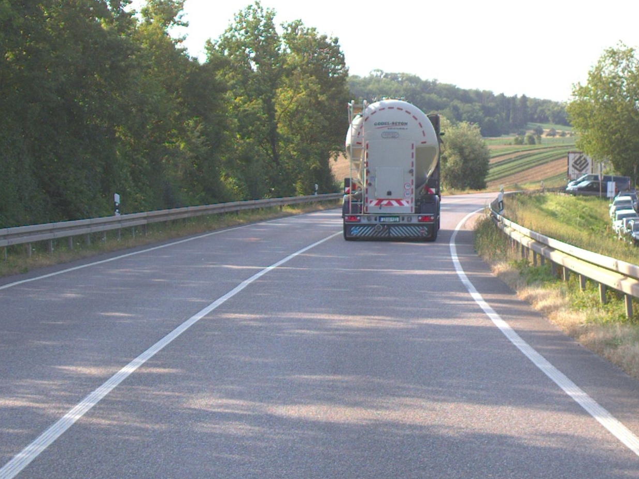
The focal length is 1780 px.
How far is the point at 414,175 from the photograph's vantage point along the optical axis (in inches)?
1835

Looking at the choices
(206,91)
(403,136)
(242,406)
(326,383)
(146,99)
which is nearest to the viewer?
(242,406)

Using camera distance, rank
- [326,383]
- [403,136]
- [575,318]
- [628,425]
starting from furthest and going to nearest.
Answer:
1. [403,136]
2. [575,318]
3. [326,383]
4. [628,425]

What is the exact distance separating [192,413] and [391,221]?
34535mm

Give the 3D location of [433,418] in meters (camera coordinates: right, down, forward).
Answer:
(0.78, 1.21, 12.09)

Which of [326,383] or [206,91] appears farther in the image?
[206,91]

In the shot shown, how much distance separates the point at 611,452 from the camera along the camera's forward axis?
1056 centimetres

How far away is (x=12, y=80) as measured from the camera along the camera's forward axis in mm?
43781

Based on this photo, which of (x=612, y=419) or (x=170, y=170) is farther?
(x=170, y=170)

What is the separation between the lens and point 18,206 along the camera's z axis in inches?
1745

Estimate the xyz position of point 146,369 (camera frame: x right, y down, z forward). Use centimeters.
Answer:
(-147, 109, 1505)

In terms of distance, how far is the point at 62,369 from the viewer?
1495 centimetres

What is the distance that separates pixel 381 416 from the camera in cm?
1207

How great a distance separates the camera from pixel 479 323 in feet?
67.2

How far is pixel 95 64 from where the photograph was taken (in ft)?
149

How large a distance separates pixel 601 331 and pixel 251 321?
429 centimetres

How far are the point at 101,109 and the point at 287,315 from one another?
2829cm

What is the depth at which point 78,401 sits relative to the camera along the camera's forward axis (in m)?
12.8

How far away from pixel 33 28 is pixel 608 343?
27099 mm

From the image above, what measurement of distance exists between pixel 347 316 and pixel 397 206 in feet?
83.4

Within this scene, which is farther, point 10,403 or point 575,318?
point 575,318

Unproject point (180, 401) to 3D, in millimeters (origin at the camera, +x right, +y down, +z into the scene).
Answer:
(-1002, 1160, 12842)

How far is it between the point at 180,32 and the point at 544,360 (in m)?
49.7
